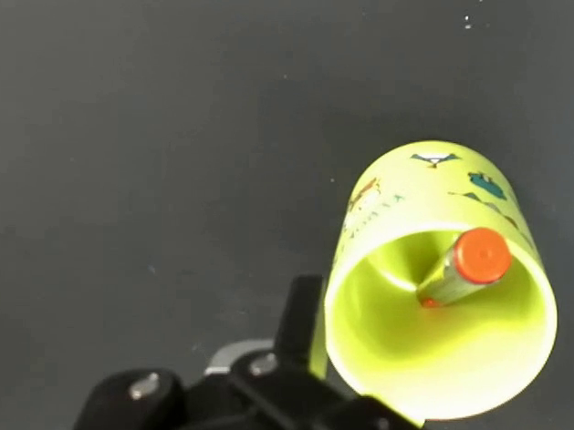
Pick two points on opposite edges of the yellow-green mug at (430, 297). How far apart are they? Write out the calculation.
True size ≈ 12.2 cm
Opposite edges: (377, 159), (475, 413)
Size in the image = √((475 - 377)² + (413 - 159)²) = 272 px
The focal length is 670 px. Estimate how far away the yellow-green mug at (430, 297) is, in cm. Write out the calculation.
Distance from the camera = focal length × true size / size in the image = 670 × 12.2 / 272 = 30.1 cm
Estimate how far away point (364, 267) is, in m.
0.333
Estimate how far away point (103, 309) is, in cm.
37.1
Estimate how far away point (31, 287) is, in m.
0.366
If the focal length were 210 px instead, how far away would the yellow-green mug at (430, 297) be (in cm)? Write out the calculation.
Distance from the camera = focal length × true size / size in the image = 210 × 12.2 / 272 = 9.4 cm
